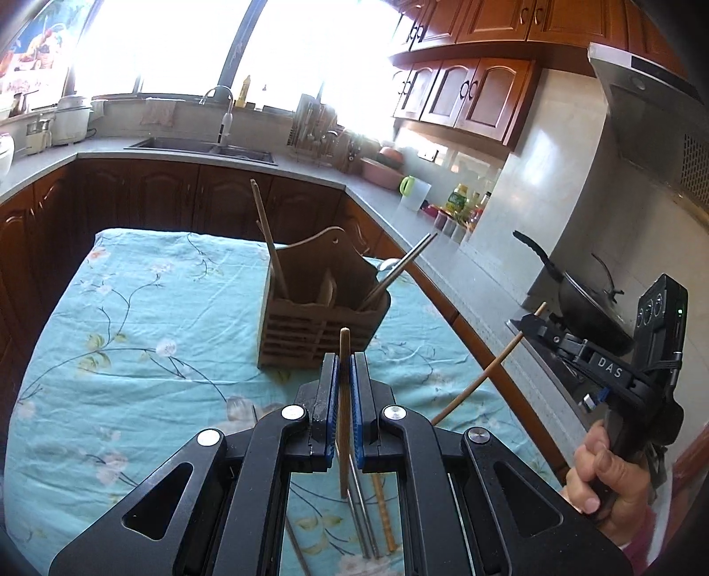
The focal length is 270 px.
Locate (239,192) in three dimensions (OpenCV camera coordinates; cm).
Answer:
(-47.0, -45.4, 115.2)

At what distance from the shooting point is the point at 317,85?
1.490 metres

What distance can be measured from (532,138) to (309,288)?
37.56 inches

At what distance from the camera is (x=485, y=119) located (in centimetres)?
81.2

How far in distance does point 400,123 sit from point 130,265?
207.2 centimetres

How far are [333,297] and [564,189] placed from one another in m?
0.826

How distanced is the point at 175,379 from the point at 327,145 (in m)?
1.540

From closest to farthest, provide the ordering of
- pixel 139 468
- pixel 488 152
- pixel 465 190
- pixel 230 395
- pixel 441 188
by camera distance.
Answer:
pixel 139 468 < pixel 230 395 < pixel 488 152 < pixel 465 190 < pixel 441 188

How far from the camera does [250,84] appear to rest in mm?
1273

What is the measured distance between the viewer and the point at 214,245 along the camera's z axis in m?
0.531

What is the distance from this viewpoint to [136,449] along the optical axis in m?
0.183

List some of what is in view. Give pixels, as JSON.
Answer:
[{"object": "wooden chopstick", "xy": [344, 398]}]

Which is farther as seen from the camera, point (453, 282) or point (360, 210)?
point (360, 210)

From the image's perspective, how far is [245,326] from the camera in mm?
393

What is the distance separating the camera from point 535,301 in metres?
0.734

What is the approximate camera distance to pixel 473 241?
3.131ft

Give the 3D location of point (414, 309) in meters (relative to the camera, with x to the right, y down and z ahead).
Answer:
(0.163, 0.043, 0.599)

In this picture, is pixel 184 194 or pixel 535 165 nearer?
pixel 535 165
